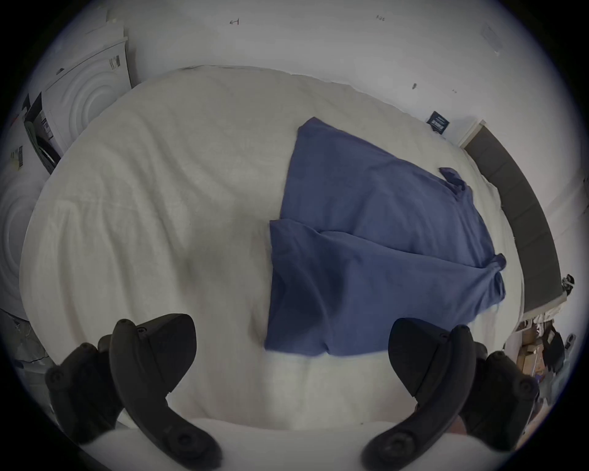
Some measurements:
**Can you tell if point (406, 152) is more than 90 centimetres away from the camera? True or false?**
false

**Okay, how far behind point (279, 389) does point (186, 214) sit in centimeters?**
5.2

**Kindly provide the distance between point (352, 131) and point (382, 135). Use centimeters.**
11.1

**Which of point (352, 131) and point (403, 284) is at the front, depth-wise?**
point (403, 284)

**What's the distance from my viewpoint to point (212, 353) in centimeters?**
12.4

**What's the camera depth reading for point (382, 135) in centimeters?**
36.8

**how far apart point (403, 284) and point (279, 389)
Use centimeters.**
19.1

